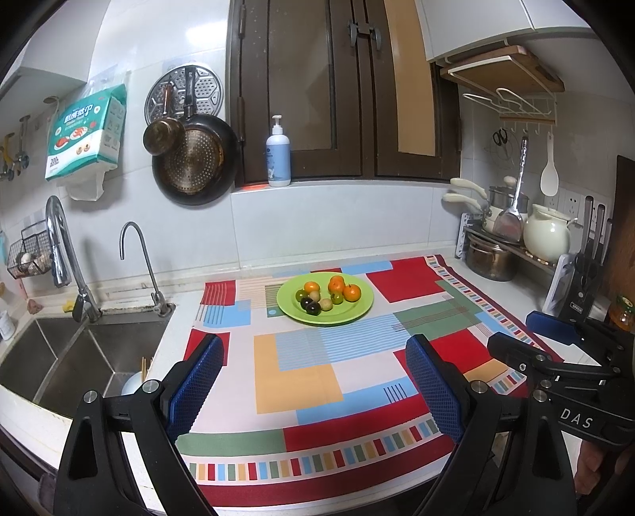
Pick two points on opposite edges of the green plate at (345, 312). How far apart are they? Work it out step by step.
Real size ≈ 21.5 cm
Edges: (276, 298), (373, 298)
Size in pixels = 373 − 276 = 97 px
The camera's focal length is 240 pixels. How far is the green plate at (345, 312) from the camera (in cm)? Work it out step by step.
Distance from the camera = focal length × real size / size in pixels = 240 × 21.5 / 97 = 53.2 cm
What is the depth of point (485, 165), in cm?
64.1
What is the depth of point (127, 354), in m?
0.507
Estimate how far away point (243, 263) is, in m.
0.638
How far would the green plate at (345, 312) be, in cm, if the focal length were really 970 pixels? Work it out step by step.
Distance from the camera = focal length × real size / size in pixels = 970 × 21.5 / 97 = 215.0 cm
